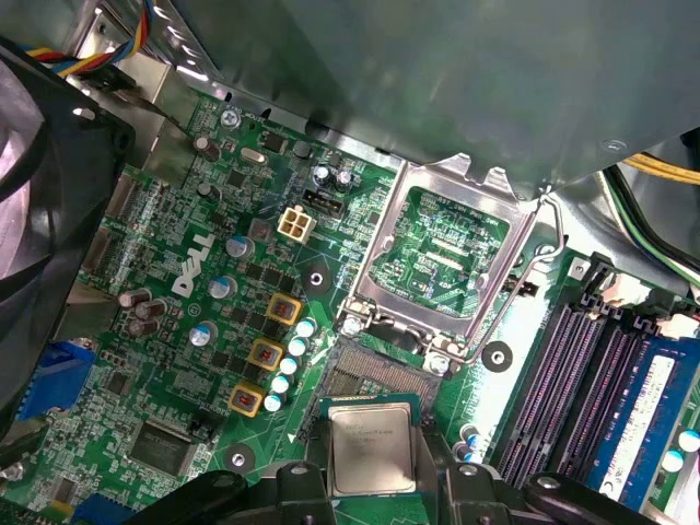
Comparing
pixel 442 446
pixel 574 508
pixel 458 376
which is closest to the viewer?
pixel 574 508

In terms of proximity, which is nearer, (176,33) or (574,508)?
(574,508)

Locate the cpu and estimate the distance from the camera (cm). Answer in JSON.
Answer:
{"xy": [373, 445], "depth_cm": 15.4}

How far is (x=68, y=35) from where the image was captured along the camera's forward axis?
0.125 m

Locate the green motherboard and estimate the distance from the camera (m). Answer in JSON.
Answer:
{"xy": [208, 327], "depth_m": 0.167}

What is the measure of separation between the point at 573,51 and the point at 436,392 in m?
0.123

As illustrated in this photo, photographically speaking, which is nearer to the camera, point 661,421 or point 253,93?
point 661,421

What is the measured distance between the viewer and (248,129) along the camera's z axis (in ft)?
0.557

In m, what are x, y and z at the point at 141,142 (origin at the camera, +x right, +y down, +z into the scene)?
(-0.067, -0.040, 0.139)

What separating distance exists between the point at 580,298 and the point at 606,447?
5.4 cm

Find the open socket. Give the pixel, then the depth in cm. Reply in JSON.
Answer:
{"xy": [369, 376], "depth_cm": 16.4}

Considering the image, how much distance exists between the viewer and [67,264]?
11.6 centimetres

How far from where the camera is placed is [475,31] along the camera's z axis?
8.2cm

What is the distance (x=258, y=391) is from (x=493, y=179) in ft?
0.365

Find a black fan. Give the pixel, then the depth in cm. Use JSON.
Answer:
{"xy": [43, 219], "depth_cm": 11.1}

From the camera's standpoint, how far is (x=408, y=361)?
16.5 centimetres

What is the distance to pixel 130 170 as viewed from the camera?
16.9cm

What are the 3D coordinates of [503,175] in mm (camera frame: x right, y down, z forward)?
(49, -30, 138)

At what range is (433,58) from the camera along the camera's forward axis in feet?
0.318

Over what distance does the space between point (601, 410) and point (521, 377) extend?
0.096ft

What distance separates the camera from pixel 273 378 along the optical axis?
163 mm
